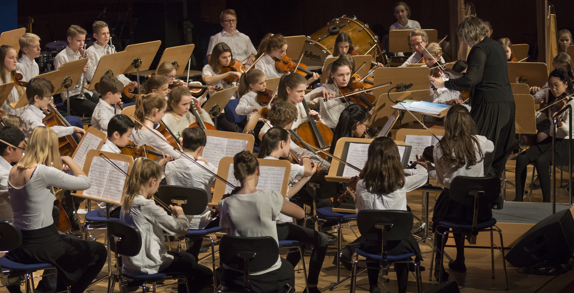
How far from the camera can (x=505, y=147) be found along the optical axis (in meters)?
8.52

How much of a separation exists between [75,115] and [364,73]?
301cm

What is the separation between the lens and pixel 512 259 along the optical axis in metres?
7.32

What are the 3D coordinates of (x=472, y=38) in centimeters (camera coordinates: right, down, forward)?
(123, -72, 824)

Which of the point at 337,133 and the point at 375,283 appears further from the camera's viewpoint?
the point at 337,133

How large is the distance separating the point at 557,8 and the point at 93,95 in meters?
8.15

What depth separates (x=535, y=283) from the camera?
6.93 m

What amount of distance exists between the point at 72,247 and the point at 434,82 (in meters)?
3.71

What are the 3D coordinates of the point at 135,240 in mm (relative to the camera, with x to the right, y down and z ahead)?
(-659, 410, 5408)

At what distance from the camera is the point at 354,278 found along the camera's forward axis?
19.8ft

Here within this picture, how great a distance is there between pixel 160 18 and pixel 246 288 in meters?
12.0

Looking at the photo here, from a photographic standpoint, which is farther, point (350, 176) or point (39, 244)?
point (350, 176)

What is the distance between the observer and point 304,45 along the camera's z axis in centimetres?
1481

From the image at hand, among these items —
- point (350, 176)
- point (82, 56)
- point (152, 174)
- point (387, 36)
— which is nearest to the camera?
point (152, 174)

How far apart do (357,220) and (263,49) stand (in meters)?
6.17

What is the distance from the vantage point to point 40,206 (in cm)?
595

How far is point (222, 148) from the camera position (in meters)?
7.53

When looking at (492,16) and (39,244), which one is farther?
(492,16)

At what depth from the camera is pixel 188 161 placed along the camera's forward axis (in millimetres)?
7050

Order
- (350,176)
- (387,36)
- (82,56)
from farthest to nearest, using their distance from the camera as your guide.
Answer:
(387,36) > (82,56) > (350,176)

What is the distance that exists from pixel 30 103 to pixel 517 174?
3.66 meters

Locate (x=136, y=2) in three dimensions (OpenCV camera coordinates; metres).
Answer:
(-2.12, -2.02, 17.39)

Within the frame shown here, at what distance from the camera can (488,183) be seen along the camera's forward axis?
6.43 metres
